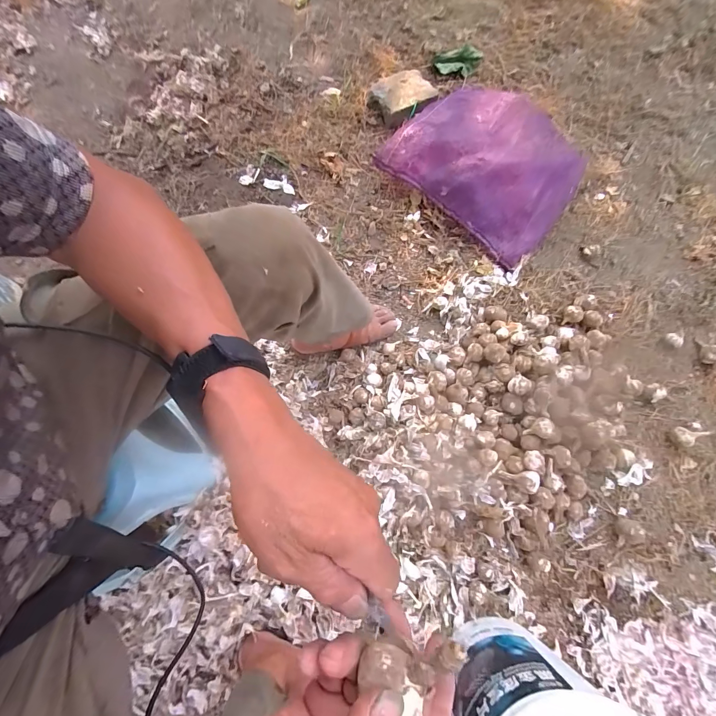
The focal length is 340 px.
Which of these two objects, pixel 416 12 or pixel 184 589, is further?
pixel 416 12

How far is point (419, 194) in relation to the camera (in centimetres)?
88.5

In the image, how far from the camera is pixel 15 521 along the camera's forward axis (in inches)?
8.82

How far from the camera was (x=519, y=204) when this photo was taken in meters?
0.83

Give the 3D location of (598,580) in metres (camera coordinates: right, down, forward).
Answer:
(0.470, 0.435, 0.667)

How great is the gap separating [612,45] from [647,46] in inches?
3.78

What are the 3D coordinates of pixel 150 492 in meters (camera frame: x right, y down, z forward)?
(-0.303, 0.197, 0.497)

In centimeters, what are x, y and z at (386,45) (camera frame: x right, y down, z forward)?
(8.5, -93.0, 101.5)

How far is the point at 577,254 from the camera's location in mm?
864

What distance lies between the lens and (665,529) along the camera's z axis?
0.69m

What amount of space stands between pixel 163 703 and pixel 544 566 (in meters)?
0.76

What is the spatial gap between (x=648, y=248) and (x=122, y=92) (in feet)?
5.20

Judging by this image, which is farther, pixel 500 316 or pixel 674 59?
pixel 674 59

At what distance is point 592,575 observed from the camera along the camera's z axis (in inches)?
26.39

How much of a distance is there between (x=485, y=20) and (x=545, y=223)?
0.77 metres

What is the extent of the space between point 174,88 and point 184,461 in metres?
1.10

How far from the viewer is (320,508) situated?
194mm

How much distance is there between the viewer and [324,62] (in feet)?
3.44

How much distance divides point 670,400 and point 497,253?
0.51m

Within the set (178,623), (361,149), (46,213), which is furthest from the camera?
(361,149)

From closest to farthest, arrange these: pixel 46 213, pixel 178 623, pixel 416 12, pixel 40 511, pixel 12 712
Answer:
pixel 46 213, pixel 40 511, pixel 12 712, pixel 178 623, pixel 416 12

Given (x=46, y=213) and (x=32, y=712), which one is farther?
(x=32, y=712)

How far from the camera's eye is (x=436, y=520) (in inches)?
25.84
